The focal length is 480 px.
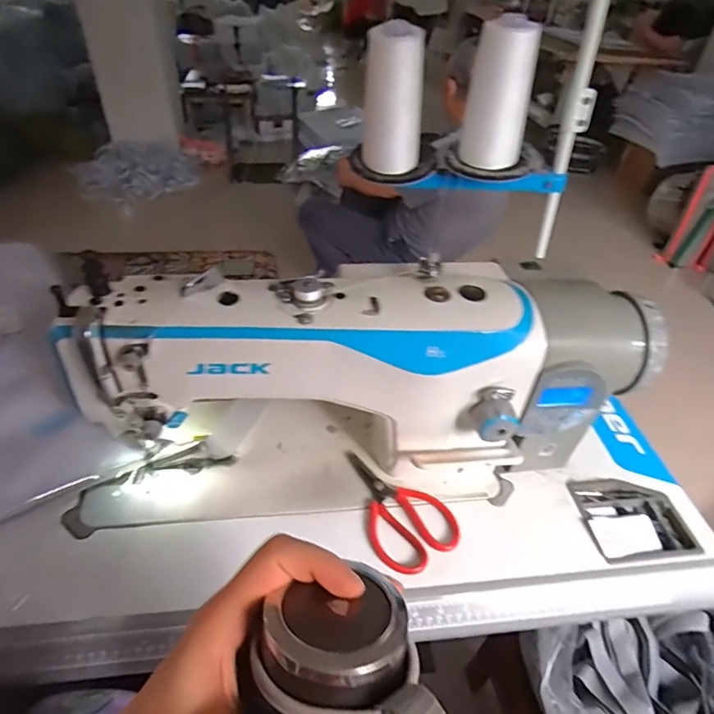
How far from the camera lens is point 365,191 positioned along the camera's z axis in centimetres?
172.4

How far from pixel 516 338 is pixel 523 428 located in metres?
0.125

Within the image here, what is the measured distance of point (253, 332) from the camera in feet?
1.349

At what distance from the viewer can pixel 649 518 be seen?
21.93 inches

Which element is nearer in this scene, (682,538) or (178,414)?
(178,414)

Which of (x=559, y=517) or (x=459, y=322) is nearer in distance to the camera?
(x=459, y=322)

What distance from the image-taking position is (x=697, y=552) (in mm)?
521

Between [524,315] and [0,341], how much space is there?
68.6 centimetres

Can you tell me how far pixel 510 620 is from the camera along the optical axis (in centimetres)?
48.4

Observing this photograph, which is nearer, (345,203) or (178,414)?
(178,414)

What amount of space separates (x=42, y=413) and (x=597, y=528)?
665 mm

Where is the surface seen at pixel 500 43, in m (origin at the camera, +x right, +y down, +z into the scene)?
(0.167, -0.365, 0.564)

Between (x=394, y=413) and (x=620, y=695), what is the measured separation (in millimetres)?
450

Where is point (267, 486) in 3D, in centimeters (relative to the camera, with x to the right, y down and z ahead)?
(-10.5, 15.1, 56.5)

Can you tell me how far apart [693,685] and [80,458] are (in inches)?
30.94

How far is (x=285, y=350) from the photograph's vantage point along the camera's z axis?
0.428 metres

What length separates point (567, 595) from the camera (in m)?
0.497

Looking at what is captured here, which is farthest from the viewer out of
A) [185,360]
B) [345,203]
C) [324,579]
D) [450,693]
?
[345,203]

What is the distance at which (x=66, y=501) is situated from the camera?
51.6cm

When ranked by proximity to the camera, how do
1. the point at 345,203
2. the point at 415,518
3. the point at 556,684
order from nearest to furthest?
the point at 415,518 < the point at 556,684 < the point at 345,203

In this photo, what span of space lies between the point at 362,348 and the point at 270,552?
229 millimetres

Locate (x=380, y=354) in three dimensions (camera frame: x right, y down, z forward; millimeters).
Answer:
(21, -2, 432)

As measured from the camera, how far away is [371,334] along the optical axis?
419mm
